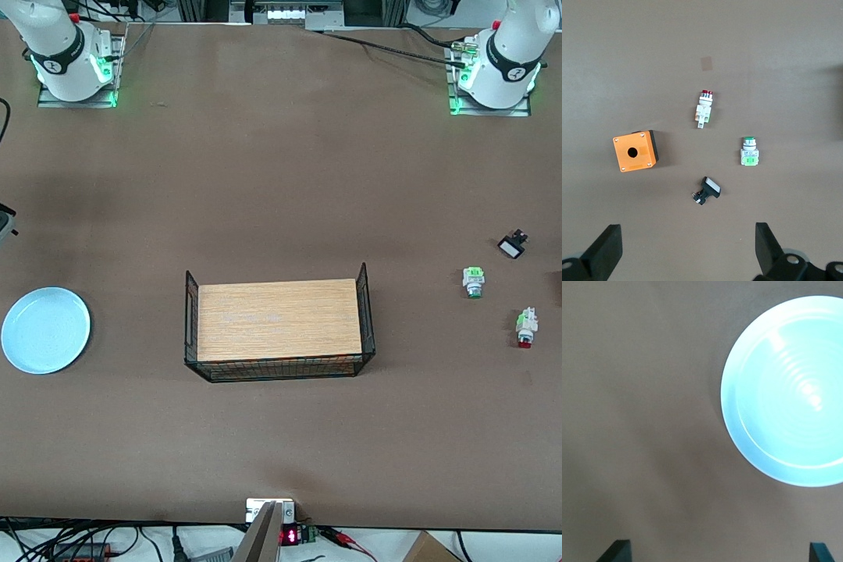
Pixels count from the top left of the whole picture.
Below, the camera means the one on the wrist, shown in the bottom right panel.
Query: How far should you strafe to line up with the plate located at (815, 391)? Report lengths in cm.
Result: 8.6 centimeters to the right
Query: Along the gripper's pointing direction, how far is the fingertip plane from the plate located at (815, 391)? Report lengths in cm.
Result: about 15.5 centimeters
